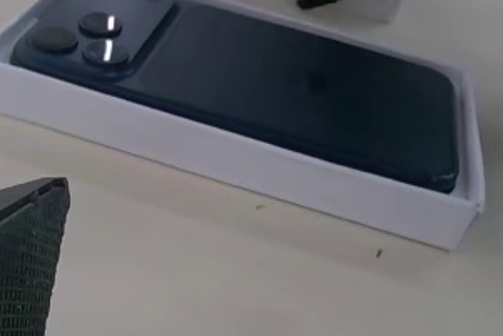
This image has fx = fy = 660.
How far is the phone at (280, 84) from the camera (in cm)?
23.6
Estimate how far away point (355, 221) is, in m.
0.219
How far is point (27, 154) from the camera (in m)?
0.217
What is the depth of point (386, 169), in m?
0.209
